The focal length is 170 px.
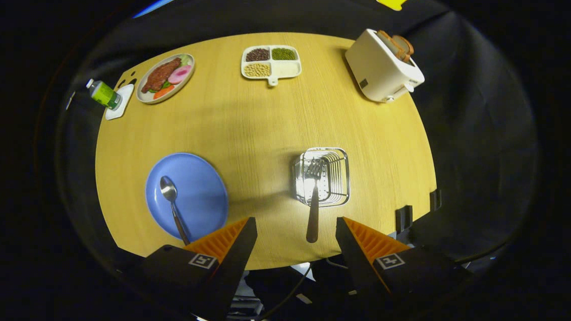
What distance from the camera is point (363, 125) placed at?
38.3 centimetres

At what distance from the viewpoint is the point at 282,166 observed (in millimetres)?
345

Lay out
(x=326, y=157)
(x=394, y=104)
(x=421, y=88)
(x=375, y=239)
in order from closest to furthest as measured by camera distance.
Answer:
(x=375, y=239), (x=326, y=157), (x=394, y=104), (x=421, y=88)

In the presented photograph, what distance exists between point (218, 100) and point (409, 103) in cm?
60.2

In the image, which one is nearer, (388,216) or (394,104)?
(388,216)

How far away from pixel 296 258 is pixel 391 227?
26.4 centimetres

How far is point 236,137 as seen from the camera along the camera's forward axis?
0.346 meters

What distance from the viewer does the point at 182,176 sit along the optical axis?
1.001 feet

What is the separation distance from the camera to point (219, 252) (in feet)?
0.289

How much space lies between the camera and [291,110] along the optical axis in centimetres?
37.4

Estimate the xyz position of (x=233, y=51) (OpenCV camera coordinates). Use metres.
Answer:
(-0.175, -0.395, 0.395)

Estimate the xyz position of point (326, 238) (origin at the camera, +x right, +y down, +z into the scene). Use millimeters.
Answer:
(89, 203, 327)

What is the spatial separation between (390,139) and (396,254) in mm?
410

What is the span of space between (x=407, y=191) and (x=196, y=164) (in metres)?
0.531

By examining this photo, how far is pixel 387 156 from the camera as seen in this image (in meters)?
0.373

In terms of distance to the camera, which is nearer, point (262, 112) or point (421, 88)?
point (262, 112)

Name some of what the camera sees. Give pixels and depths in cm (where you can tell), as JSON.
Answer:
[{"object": "fork", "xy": [314, 197]}, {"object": "green bottle", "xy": [103, 94]}, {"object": "blue plate", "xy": [200, 192], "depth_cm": 30.4}, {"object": "wire cutlery holder", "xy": [338, 176]}, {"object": "spoon", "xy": [172, 205], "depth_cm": 28.8}, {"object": "round wooden table", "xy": [255, 122], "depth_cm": 35.8}]

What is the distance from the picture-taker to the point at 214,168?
1.074ft
